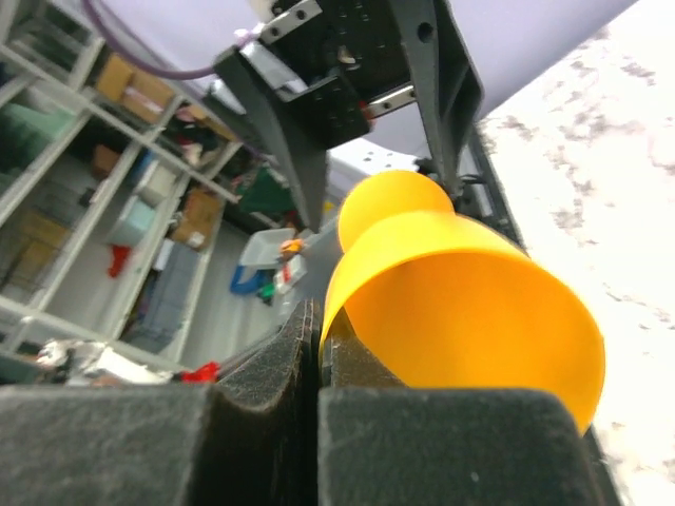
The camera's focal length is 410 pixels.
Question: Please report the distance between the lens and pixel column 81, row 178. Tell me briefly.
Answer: Pixel column 81, row 178 lies at roughly 2.33 m from the camera.

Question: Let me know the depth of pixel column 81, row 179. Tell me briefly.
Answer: Pixel column 81, row 179 is at a depth of 2.32 m.

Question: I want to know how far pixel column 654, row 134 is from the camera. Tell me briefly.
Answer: Along the camera's viewing axis, pixel column 654, row 134 is 0.50 m out.

